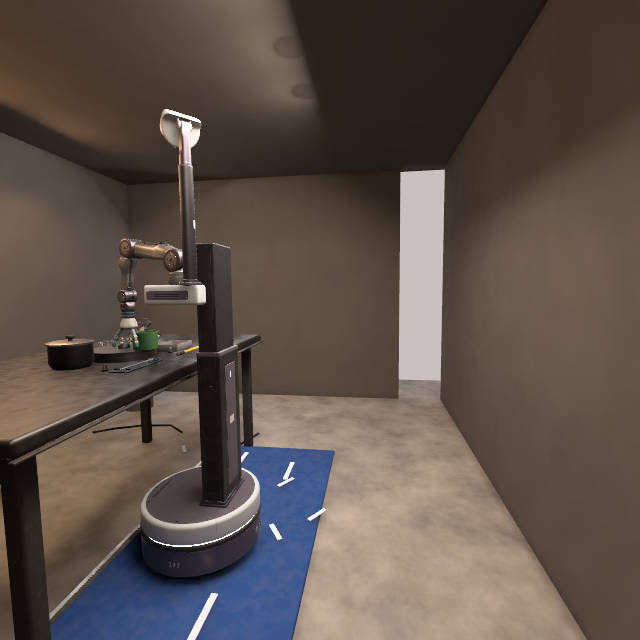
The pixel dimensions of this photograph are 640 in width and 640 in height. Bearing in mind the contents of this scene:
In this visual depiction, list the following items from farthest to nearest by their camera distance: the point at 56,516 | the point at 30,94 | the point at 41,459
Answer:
the point at 41,459 > the point at 30,94 > the point at 56,516

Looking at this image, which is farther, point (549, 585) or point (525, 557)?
point (525, 557)

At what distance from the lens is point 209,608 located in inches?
51.20

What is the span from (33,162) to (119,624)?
3299mm

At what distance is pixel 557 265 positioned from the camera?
140.5 cm

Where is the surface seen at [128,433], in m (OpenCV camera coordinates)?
(-1.581, 0.937, 2.983)

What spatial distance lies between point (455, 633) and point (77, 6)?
9.173 feet

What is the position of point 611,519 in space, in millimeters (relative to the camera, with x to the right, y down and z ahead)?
(876, 600, 1086)

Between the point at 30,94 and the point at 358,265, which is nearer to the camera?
the point at 30,94

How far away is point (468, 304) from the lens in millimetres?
2694

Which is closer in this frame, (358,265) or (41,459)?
(41,459)

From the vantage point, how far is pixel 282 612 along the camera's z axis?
1299 millimetres

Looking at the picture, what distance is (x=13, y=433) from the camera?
0.87m

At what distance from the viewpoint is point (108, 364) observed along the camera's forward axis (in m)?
1.66

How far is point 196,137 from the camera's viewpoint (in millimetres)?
1432

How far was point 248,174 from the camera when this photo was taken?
12.194ft

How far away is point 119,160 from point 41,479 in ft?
8.69

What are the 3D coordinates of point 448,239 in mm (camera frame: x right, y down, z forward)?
(1209, -757, 3400)

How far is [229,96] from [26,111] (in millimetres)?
1376

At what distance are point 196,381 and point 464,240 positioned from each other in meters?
3.16

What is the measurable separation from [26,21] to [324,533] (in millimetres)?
2674

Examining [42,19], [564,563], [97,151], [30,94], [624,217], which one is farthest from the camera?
[97,151]

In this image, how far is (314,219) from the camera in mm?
3786
